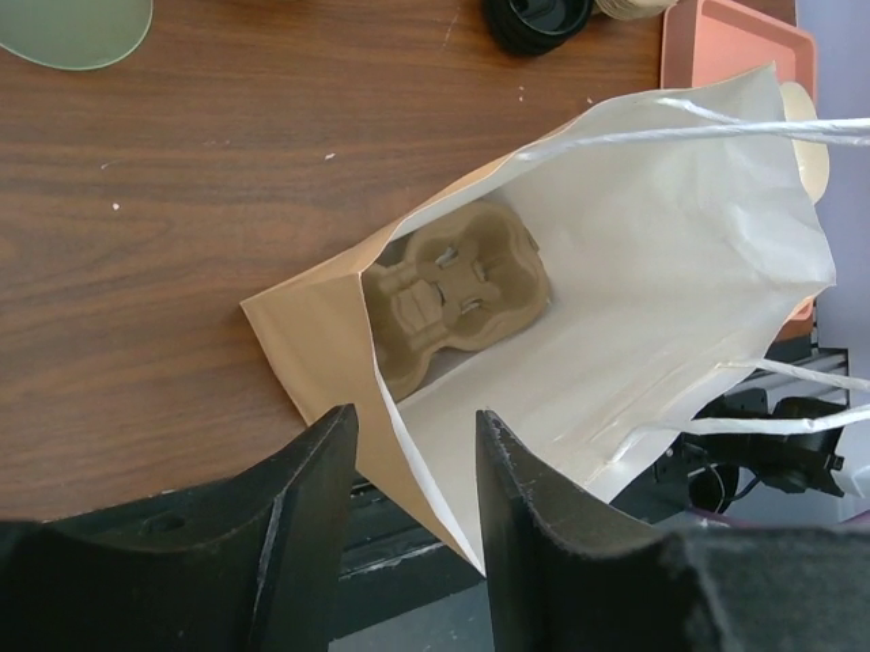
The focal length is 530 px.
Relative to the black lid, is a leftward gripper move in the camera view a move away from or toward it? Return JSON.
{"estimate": "away from"}

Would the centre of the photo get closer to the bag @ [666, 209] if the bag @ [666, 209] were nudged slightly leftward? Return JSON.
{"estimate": "yes"}

